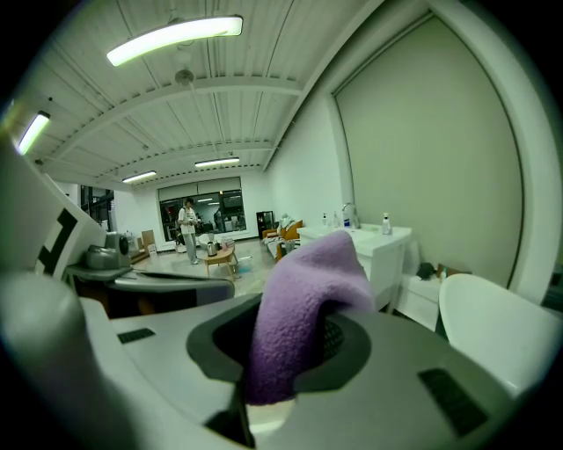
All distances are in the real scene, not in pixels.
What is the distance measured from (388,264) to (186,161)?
4860mm

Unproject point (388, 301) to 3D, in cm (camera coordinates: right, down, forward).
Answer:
(89.6, 63.1, 86.9)

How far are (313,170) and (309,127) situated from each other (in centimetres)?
71.5

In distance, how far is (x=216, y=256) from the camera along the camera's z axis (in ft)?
6.31

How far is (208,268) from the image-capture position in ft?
6.19

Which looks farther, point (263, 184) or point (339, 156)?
point (263, 184)

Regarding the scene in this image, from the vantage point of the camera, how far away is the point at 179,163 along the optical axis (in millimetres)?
3171

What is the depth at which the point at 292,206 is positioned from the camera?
293.4 centimetres

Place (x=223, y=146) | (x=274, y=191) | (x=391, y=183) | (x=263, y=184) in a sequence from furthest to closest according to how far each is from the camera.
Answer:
(x=263, y=184) → (x=274, y=191) → (x=223, y=146) → (x=391, y=183)

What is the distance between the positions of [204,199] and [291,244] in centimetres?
391.6

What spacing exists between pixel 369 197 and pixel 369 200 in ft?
0.13

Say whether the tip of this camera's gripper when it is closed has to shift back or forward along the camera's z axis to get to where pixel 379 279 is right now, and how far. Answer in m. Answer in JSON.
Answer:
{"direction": "forward", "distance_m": 0.611}

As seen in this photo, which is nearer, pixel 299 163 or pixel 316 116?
pixel 316 116

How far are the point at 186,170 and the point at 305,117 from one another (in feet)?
13.86

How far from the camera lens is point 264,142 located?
3.08m

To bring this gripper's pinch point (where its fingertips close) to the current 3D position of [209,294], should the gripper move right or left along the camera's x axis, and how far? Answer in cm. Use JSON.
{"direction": "left", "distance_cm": 5.2}

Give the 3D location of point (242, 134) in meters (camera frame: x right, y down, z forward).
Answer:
(-0.913, -2.124, 2.595)

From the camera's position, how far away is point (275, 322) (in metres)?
0.06

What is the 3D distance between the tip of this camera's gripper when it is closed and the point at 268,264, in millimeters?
2514

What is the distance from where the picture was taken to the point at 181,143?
7.702ft

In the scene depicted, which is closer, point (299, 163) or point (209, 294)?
point (209, 294)

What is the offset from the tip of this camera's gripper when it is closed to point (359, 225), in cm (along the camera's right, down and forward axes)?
(73.4, -7.4, 106.0)

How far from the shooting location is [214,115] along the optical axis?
1814 mm

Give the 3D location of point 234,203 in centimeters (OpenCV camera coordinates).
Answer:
(-169.7, -85.1, 450.4)

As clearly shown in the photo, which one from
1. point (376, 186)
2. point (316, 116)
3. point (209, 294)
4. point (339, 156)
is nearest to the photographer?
point (209, 294)

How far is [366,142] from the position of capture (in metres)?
1.12

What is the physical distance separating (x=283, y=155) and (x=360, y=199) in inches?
92.41
